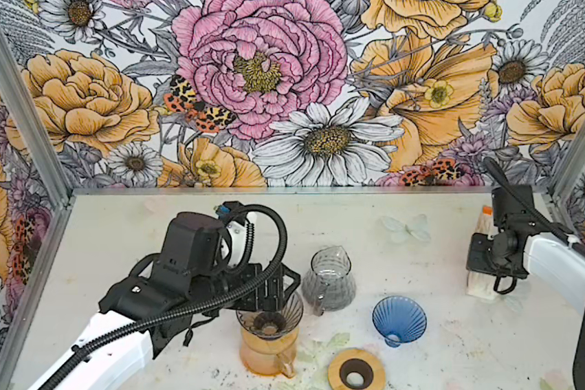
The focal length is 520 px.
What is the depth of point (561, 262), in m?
0.65
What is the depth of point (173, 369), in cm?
95.0
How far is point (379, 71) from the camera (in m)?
1.04
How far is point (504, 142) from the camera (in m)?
1.18
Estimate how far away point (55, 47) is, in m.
1.00
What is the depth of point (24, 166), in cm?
112.0
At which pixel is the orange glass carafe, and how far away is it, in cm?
(260, 356), 89.4 cm
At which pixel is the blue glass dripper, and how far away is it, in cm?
(398, 320), 97.5 cm
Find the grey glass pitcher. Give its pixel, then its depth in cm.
(335, 288), 98.9 cm
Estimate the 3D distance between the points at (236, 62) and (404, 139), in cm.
41.0
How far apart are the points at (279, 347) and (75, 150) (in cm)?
68.7
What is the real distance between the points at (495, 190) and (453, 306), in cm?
29.1
